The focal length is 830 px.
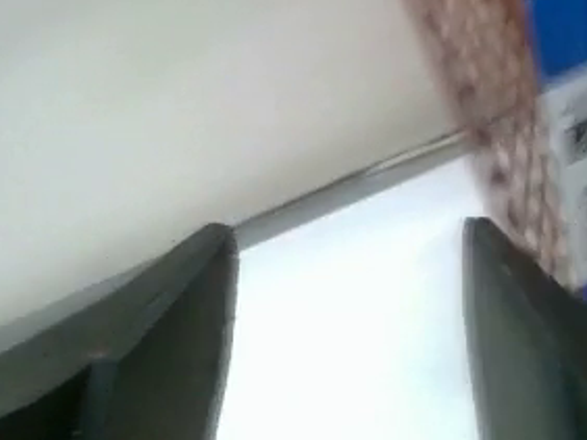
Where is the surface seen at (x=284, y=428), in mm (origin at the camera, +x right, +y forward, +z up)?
(-4, 535, -129)

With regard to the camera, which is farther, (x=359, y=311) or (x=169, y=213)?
(x=169, y=213)

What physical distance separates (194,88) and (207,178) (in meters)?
0.09

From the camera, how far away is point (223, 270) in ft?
0.46

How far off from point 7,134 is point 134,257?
162 mm

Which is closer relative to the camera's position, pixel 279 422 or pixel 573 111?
pixel 573 111

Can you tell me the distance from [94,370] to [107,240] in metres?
0.66

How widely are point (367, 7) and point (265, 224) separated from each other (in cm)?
20.2

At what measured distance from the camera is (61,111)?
62.5 centimetres

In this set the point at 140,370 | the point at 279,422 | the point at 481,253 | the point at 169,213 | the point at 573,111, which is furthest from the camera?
the point at 169,213

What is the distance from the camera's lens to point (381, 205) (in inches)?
23.94

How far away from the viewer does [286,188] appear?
683 mm

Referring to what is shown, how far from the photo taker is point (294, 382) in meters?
0.55

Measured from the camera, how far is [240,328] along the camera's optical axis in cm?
61.3

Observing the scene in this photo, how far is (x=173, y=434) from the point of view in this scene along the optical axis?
10.7cm

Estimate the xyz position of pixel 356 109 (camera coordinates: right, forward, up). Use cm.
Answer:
(4.9, 62.3, 8.4)

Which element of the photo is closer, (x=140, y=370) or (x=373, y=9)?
(x=140, y=370)

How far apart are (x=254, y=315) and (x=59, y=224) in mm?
207

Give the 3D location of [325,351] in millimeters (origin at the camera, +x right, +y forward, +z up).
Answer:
(22, 553, -85)

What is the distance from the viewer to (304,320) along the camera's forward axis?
1.908 ft

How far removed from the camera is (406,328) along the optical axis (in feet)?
1.72

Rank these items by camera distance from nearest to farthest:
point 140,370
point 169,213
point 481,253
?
point 140,370, point 481,253, point 169,213

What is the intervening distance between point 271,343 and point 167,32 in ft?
0.74
